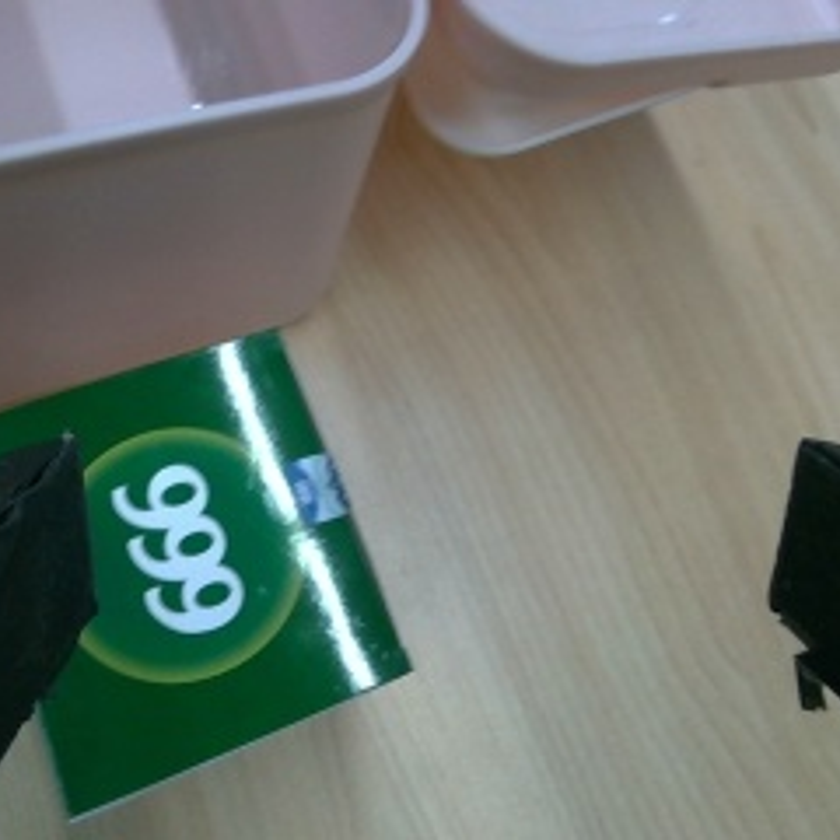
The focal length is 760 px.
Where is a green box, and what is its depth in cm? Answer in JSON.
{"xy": [236, 638], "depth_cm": 16.1}
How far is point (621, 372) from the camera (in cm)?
28.3
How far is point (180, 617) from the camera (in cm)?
16.1
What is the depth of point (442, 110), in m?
0.197
